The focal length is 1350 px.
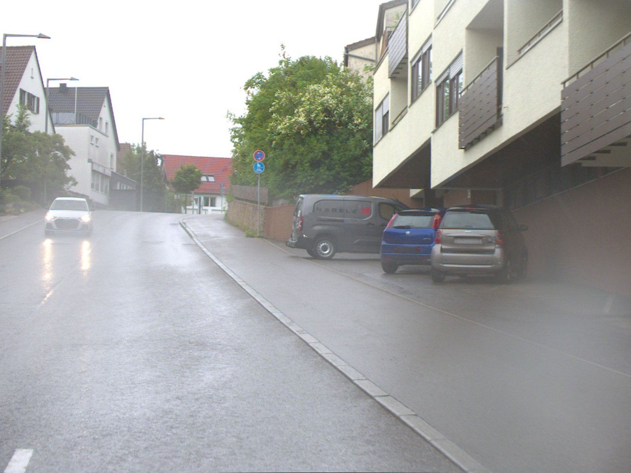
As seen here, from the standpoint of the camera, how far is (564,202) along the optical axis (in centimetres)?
2846

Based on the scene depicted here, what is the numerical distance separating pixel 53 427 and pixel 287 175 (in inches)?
1715

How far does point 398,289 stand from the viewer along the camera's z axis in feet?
84.7

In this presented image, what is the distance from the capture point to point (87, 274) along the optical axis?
30.2m

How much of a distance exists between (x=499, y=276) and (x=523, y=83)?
4200 mm

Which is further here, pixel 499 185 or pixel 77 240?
pixel 77 240

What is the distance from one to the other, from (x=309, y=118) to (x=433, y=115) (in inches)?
621

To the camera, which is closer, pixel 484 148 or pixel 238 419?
pixel 238 419

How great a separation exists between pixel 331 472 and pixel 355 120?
1693 inches

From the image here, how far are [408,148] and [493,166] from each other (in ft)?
39.6

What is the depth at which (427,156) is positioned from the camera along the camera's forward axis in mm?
37592

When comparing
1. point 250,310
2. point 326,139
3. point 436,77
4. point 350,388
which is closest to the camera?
point 350,388

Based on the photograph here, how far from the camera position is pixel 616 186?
24544 mm

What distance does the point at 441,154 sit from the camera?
33.5m

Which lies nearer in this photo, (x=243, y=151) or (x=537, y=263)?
(x=537, y=263)

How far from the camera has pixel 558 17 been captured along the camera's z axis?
24881 mm

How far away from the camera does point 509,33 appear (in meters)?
29.2

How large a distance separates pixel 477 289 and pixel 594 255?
236 centimetres

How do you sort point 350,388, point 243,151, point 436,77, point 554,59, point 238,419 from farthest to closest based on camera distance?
point 243,151 > point 436,77 > point 554,59 > point 350,388 > point 238,419

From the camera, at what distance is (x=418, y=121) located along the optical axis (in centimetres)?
3849

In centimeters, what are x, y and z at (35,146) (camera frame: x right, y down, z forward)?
(-1655, -527, 7991)

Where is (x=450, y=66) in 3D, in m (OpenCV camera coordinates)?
(3.28, -4.12, 32.91)

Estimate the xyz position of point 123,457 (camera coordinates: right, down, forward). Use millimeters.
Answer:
(-1225, 1399, 8616)
